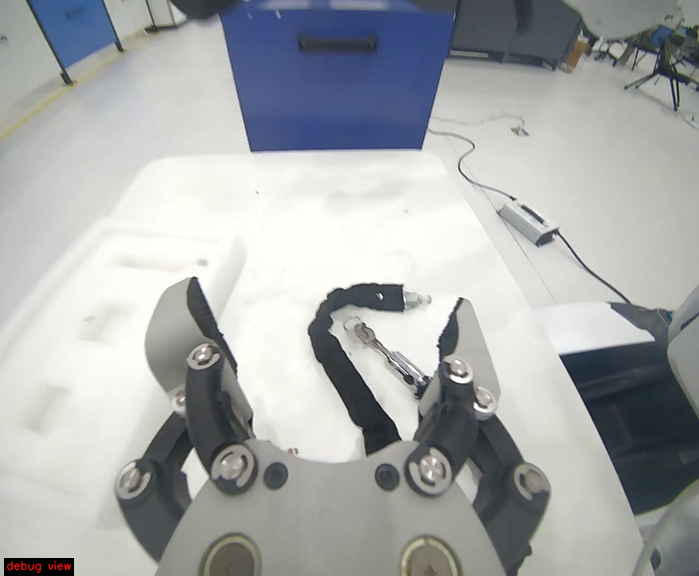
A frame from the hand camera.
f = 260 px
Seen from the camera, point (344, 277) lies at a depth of 0.34m.
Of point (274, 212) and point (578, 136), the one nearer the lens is point (274, 212).
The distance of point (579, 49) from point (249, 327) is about 5.93m.
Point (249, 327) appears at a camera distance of 0.29m.
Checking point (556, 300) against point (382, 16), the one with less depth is point (382, 16).
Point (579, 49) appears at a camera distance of 3.29m.
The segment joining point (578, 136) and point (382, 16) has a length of 2.72m.
